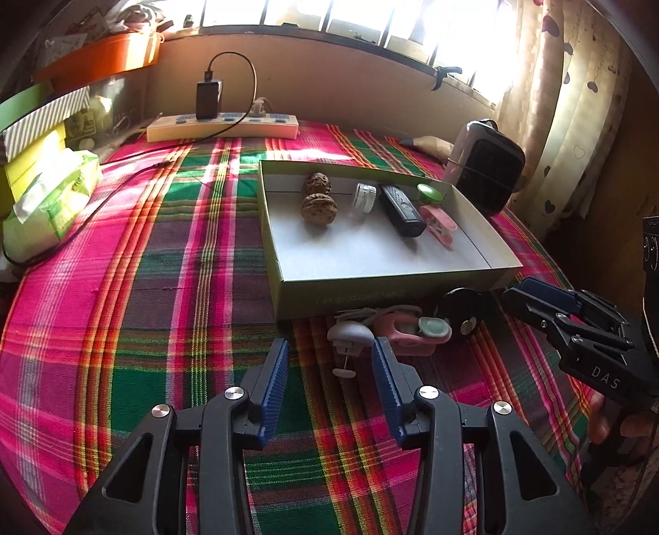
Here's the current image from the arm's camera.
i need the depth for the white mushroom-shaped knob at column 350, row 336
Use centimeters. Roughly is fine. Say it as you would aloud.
Thirteen centimetres.
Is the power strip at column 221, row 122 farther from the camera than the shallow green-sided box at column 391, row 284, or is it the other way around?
The power strip.
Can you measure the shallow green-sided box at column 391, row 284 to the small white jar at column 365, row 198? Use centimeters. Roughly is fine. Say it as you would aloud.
Eleven centimetres.
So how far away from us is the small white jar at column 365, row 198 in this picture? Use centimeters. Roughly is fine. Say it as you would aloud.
Twenty-three centimetres.
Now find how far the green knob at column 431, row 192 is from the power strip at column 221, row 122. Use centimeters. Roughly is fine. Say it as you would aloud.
Thirty-two centimetres.
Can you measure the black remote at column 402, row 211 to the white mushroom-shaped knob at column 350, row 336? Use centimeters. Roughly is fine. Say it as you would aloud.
Fifteen centimetres.
